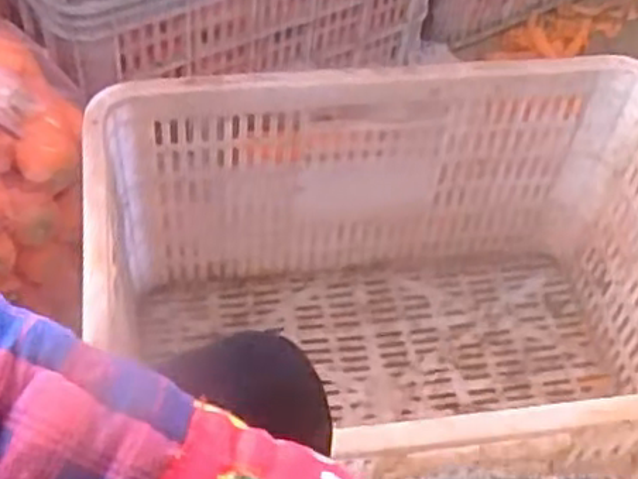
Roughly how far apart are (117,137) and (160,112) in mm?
44

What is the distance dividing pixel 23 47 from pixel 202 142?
0.176m

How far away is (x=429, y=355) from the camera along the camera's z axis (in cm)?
93.2

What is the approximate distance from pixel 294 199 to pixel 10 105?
312 mm

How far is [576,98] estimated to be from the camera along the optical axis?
0.851 m

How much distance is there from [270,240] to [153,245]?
4.91 inches

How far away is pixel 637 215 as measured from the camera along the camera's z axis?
86.3 cm

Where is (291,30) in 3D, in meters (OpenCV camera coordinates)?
(-0.033, -0.248, 1.037)

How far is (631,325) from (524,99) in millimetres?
250

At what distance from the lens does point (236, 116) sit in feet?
2.600

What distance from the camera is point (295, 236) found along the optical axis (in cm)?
94.6

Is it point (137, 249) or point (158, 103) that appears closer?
point (158, 103)

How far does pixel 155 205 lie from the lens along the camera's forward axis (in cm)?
85.8

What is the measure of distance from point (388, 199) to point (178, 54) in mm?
280

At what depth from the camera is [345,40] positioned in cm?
110.6

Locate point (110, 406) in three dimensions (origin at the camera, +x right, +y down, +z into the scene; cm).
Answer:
(-6.9, 5.5, 29.3)

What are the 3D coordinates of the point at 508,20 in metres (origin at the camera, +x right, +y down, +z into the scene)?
(0.283, -0.327, 1.307)

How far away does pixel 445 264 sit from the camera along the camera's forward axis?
3.320 feet

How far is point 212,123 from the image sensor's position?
79.6 cm
